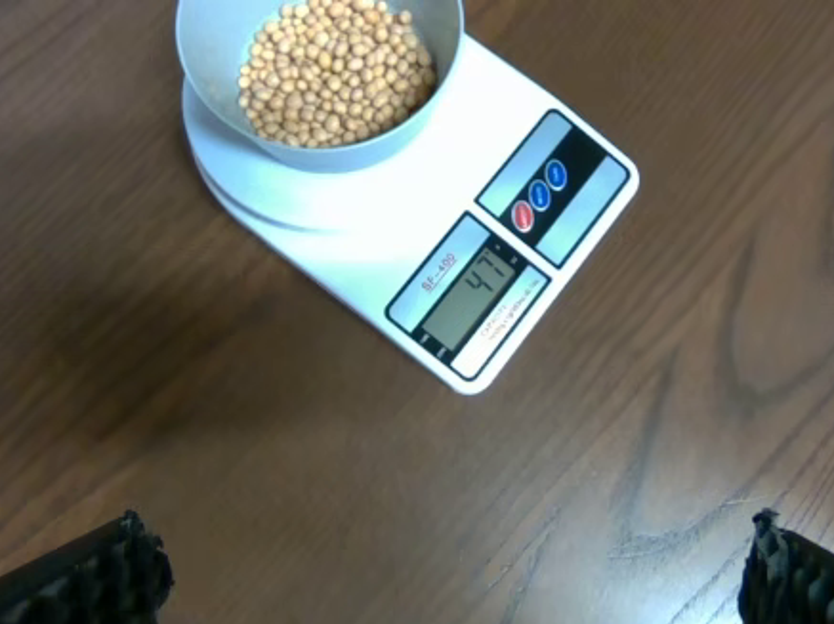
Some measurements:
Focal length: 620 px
Which way in the onboard image, up or down, gets the tool pointing at the bowl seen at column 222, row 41?
Answer:
To point right at the bowl, the image-frame shift for the gripper is up.
What's the horizontal offset of the scale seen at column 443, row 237 from the tool tip in this view?
Answer:
Relative to the jaws, the side-to-side position of the scale is 0.7 centimetres to the left.
Given the gripper's current pointing direction, how far ahead of the fingertips is the bowl?
Answer:
The forward distance from the fingertips along the gripper's axis to the bowl is 23.9 centimetres.
I need to line up with the display seen at column 474, row 294. How far sideways?
Answer:
The side offset from the fingertips to the display seen at column 474, row 294 works out to 0.8 centimetres to the right.
How far do I shift left or right to line up with the bowl?
Answer:
With respect to the gripper tips, the lateral displacement of the bowl is 10.7 centimetres to the left.
